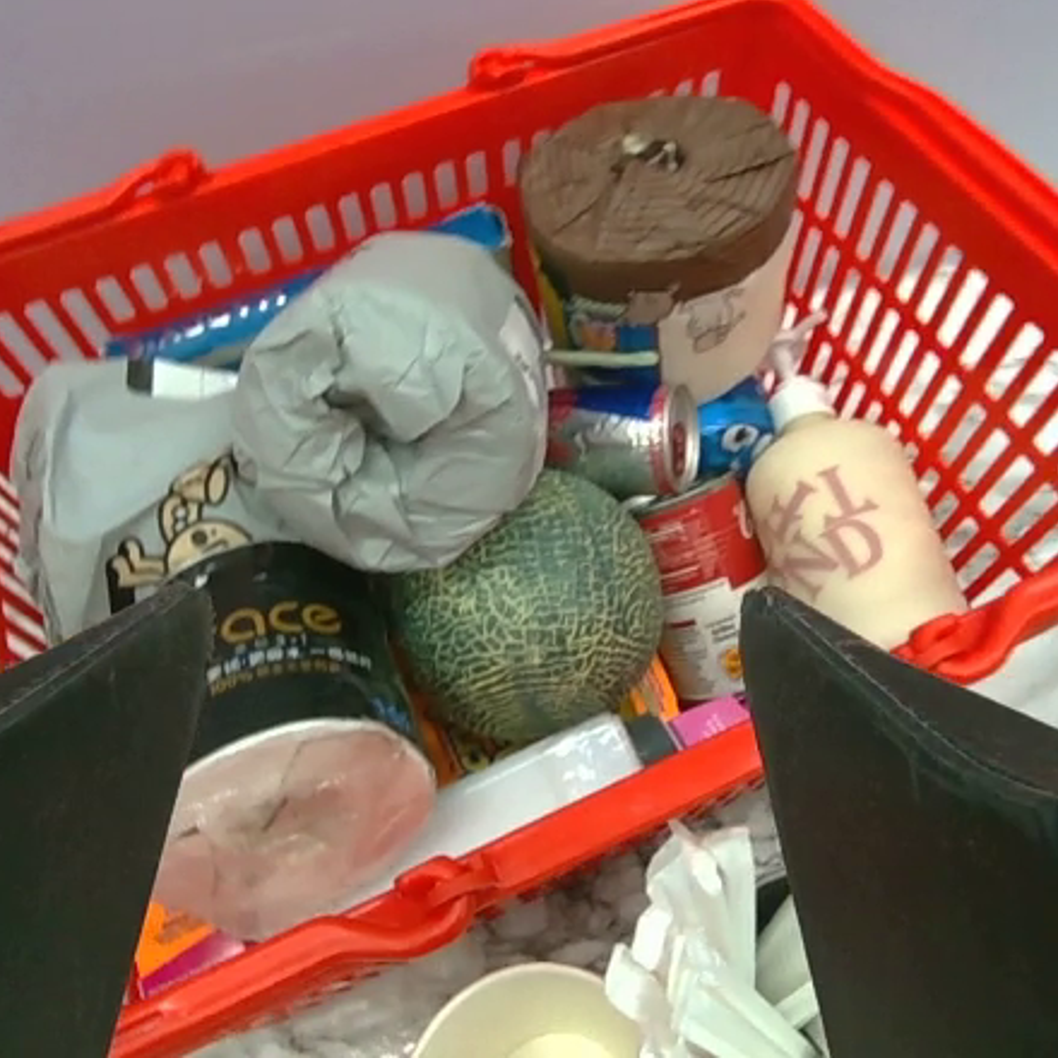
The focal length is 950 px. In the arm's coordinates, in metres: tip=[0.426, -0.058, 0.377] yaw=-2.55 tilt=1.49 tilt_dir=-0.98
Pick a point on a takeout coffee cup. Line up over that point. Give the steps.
Takeout coffee cup: at (539, 1008)
Spot straight below the gripper: (515, 830)
Gap right in the picture ≈ 0.002 m
Gap up in the picture ≈ -0.031 m
Picture right, in the arm's axes = (cos(yaw), sin(yaw)) = (cos(-2.55), sin(-2.55)) = (-0.830, -0.558)
Picture up, in the arm's axes = (-sin(yaw), cos(yaw)) = (0.558, -0.830)
Move = gap right × picture right + gap up × picture up = 0.002 × (-0.830, -0.558) + (-0.031) × (0.558, -0.830) = (-0.019, 0.025) m
Target = tip + move = (0.426, -0.058) + (-0.019, 0.025) = (0.407, -0.033) m
Length of the move = √((-0.019)² + 0.025²) = 0.031 m
Lined up to begin with (within 0.02 m)? 0.031 ≥ 0.02, so no
